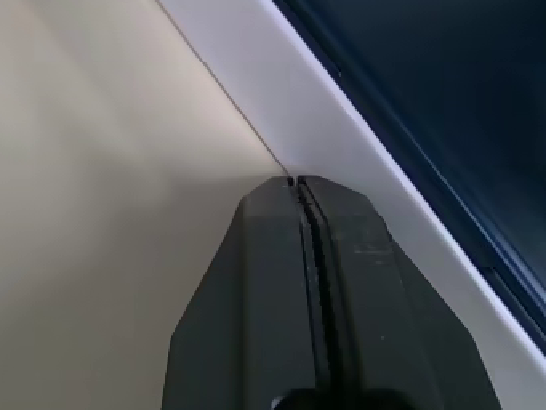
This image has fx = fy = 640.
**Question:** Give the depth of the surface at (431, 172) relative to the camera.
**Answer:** 91 millimetres, roughly.

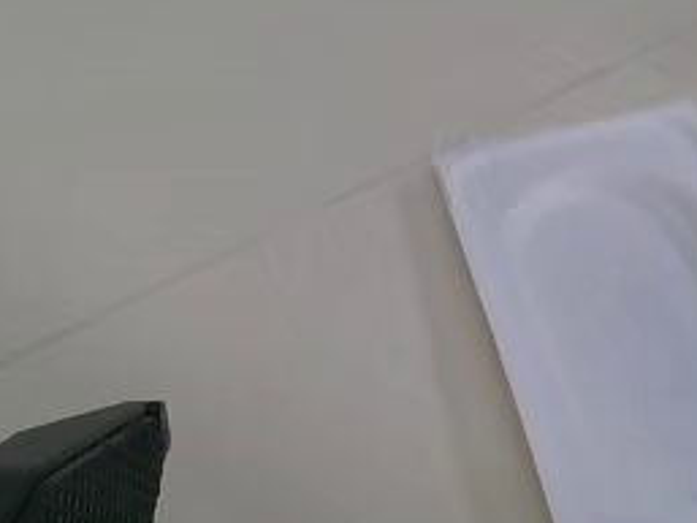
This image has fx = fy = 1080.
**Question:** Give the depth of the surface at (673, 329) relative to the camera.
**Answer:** 264 millimetres, roughly.

